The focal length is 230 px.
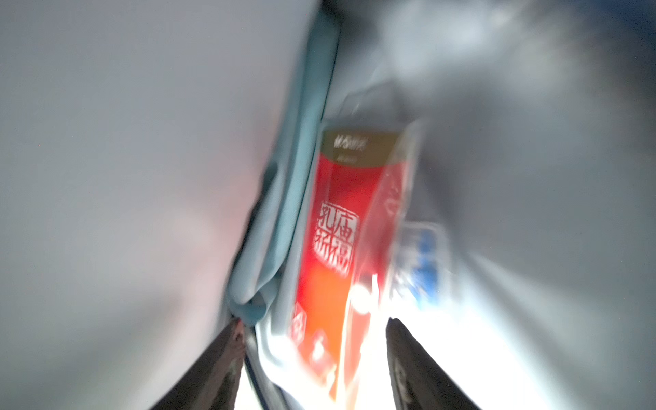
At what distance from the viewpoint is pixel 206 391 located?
6.1 cm

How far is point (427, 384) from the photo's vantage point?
0.06 m

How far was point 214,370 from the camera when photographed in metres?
0.07

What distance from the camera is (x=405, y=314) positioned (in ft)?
0.57

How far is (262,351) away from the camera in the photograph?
0.648ft

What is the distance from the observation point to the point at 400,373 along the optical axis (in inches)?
3.21

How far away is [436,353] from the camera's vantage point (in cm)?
15.9
